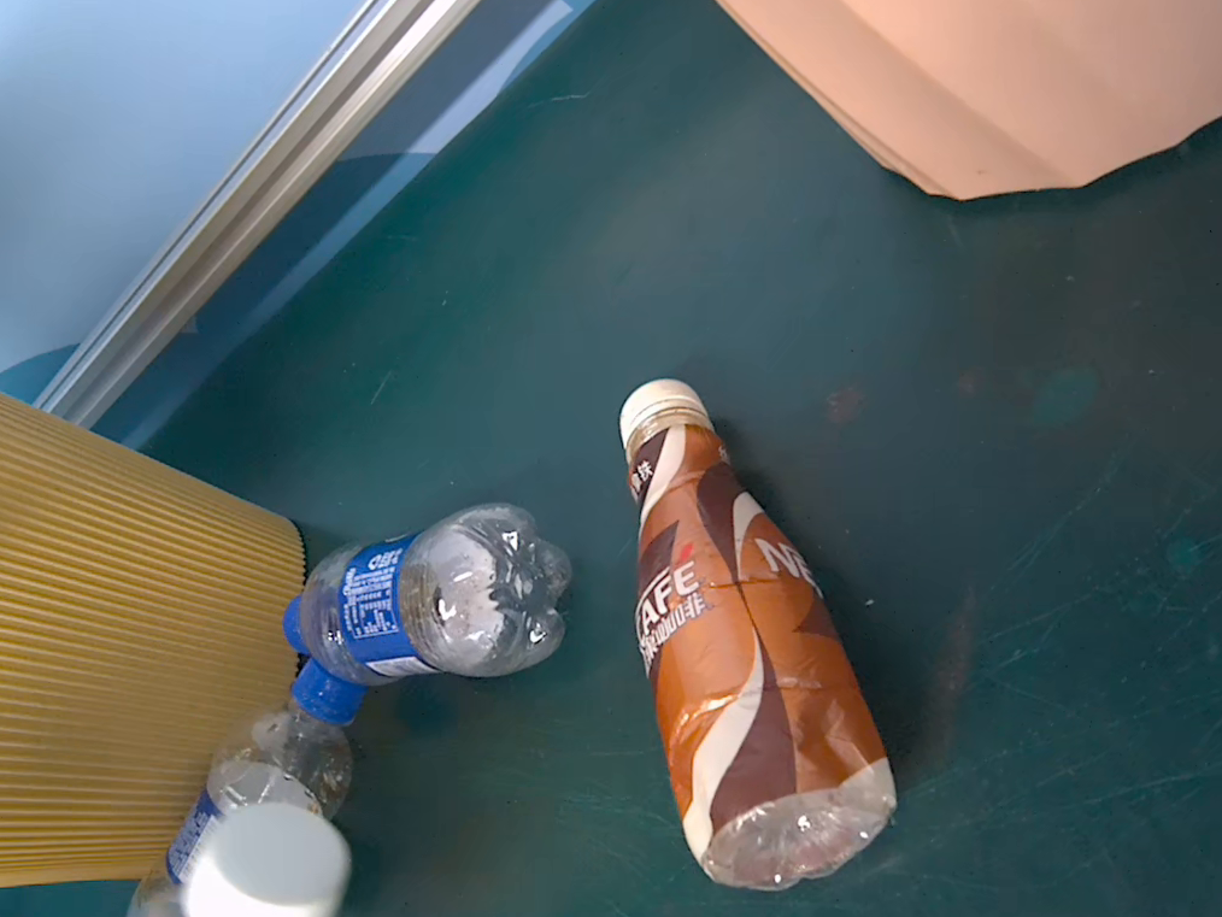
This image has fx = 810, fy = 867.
> How about the brown bottle located at (776, 756), does it exceed 2 centimeters across? Answer yes or no.
yes
> How long is the brown bottle located at (776, 756)? Answer in centimeters. Just the number.
16.6
> Depth of the brown bottle located at (776, 756) from the viewer? Answer in centimeters. Just the number.
19.5
